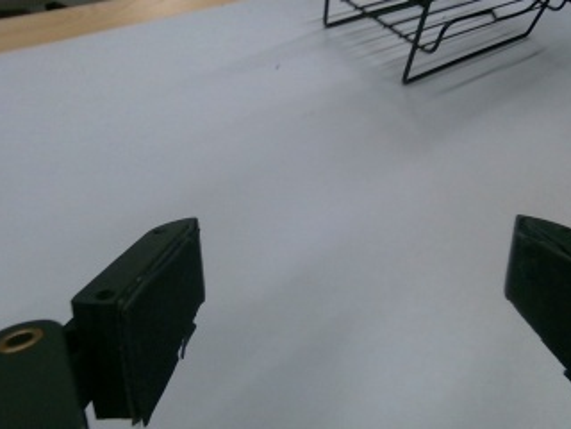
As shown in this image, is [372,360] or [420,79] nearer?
[372,360]

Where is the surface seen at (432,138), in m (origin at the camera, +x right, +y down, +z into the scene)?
(0.106, -0.055, 0.271)

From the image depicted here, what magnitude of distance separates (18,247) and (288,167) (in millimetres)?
147

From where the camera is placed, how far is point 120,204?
0.216 metres

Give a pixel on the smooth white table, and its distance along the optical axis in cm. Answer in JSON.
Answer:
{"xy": [311, 206], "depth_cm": 22.4}

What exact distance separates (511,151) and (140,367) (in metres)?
0.285

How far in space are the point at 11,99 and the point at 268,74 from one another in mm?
174

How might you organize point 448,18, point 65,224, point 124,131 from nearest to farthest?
1. point 65,224
2. point 124,131
3. point 448,18

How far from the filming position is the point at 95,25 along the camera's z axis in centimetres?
34.9

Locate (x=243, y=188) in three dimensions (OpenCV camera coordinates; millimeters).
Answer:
(-24, -15, 229)

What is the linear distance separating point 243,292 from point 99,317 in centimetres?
12.6

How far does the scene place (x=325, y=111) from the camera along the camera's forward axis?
28.0 cm

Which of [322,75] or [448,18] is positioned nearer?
[322,75]

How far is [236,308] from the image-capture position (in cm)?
18.3

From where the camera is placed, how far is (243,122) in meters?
0.266

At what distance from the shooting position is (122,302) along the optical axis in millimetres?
64

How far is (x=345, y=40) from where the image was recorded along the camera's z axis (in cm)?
34.9

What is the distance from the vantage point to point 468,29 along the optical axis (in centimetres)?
38.4
